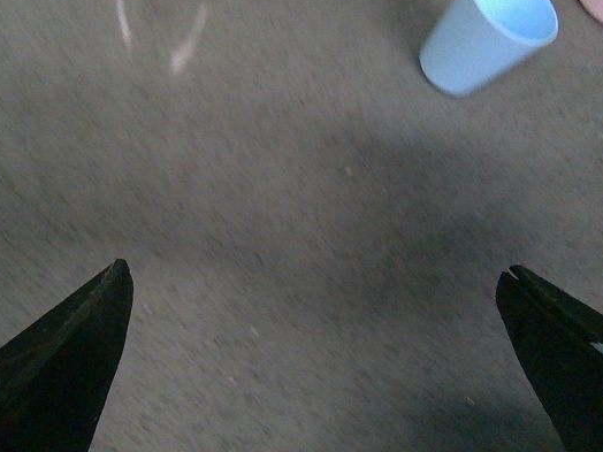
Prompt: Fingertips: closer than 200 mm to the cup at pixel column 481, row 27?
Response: no

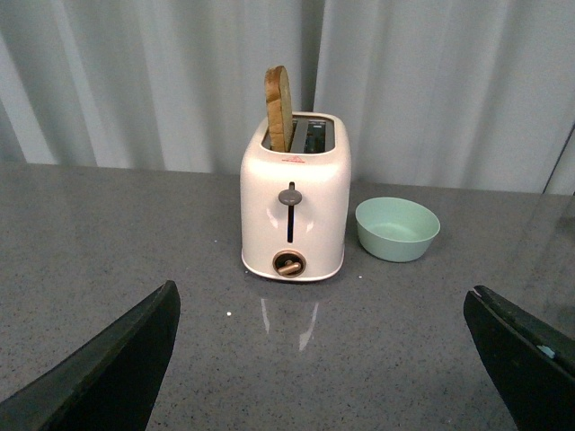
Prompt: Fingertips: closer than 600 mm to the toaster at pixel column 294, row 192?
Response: yes

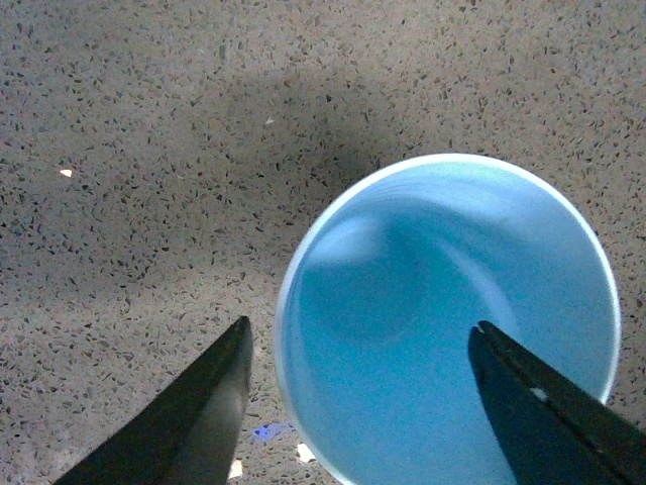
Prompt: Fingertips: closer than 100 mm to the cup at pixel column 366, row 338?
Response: yes

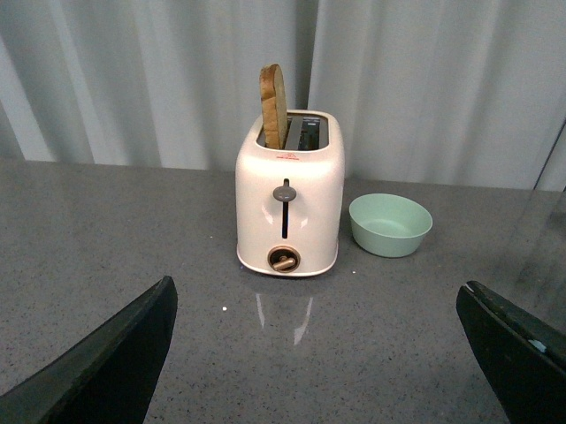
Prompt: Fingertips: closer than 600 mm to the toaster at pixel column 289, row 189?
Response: yes

